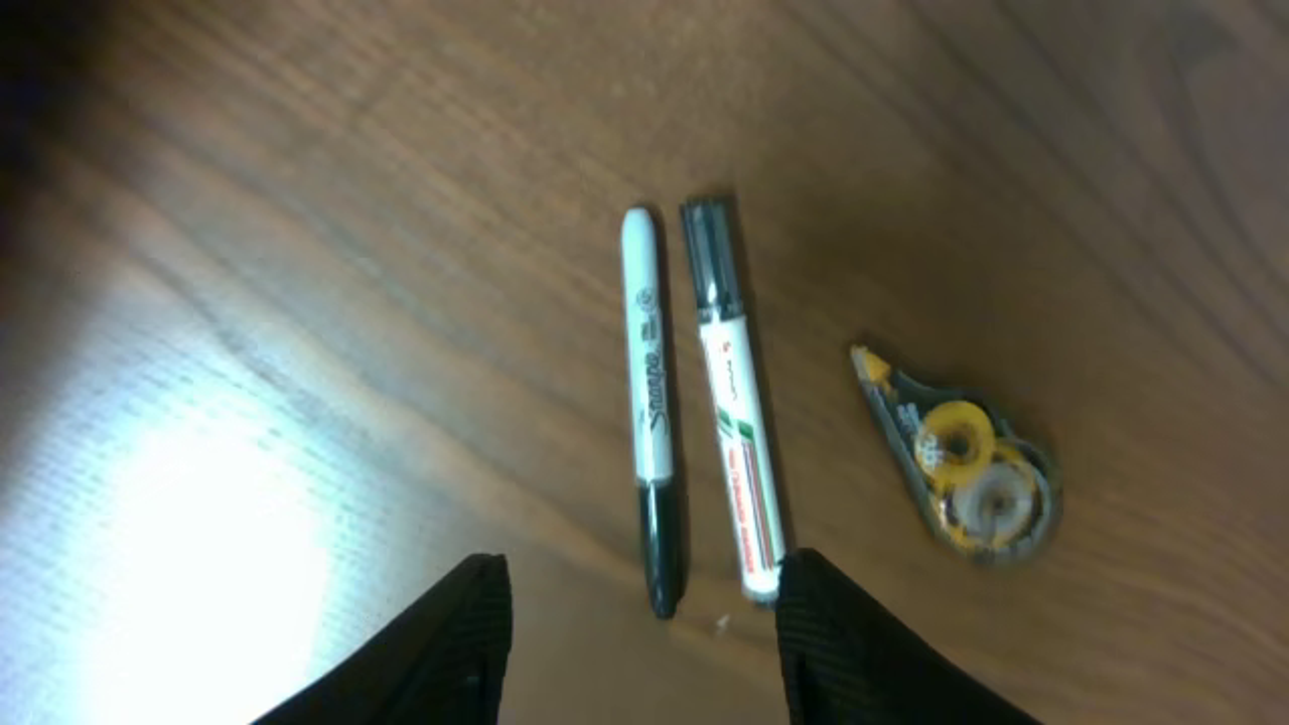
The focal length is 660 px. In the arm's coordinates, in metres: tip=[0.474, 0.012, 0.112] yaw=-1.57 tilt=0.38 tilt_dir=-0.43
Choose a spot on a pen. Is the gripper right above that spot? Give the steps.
Pen: pixel (647, 353)
Where the gripper would land: (578, 430)
Error right in the picture ≈ 0.022 m
Error up in the picture ≈ 0.026 m
Picture right, in the arm's axes = (cos(yaw), sin(yaw)) = (cos(-1.57), sin(-1.57)) = (0.001, -1.000)
Picture up, in the arm's axes = (-sin(yaw), cos(yaw)) = (1.000, 0.001)
Move = error right · picture right + error up · picture up = 0.022 · (0.001, -1.000) + 0.026 · (1.000, 0.001) = (0.026, -0.022) m
New position = tip + move = (0.474, 0.012) + (0.026, -0.022) = (0.500, -0.010) m
Length of the move = √(0.026² + (-0.022)²) = 0.034 m
Lined up (within 0.02 m)? 0.034 ≥ 0.02, so no
